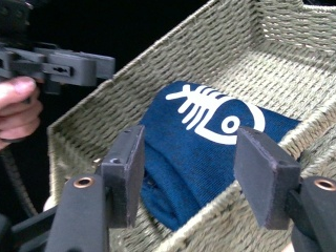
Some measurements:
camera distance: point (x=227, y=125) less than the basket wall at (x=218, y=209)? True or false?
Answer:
false
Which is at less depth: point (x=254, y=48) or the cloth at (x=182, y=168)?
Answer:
the cloth at (x=182, y=168)
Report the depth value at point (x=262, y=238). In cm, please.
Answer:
17.3 centimetres
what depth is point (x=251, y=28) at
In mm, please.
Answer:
397 millimetres
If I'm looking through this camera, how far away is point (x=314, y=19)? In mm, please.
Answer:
310 millimetres
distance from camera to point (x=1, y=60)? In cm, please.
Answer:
19.9 centimetres
